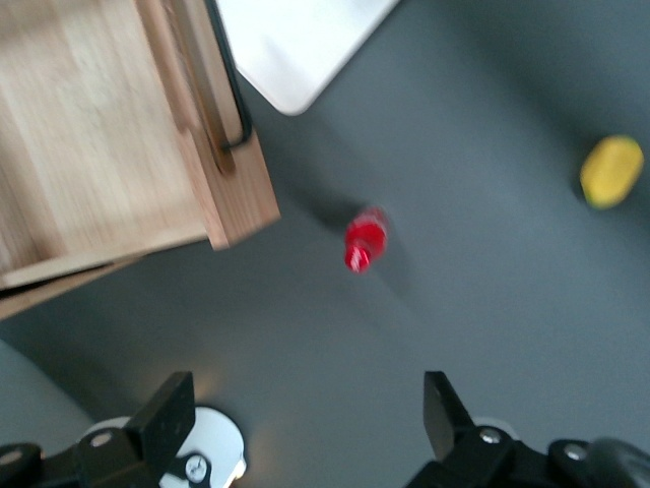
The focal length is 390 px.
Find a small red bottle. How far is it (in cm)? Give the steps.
Location: (367, 234)
Edges: (345, 239), (386, 240)
Apparent span = √((386 - 345)² + (240 - 239)²) = 41 px
True span ≈ 5.2 cm
Distance = focal length × true span / apparent span = 390 × 5.2 / 41 = 49.5 cm
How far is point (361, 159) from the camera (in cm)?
57.9
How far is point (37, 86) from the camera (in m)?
0.421
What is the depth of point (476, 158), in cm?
54.8
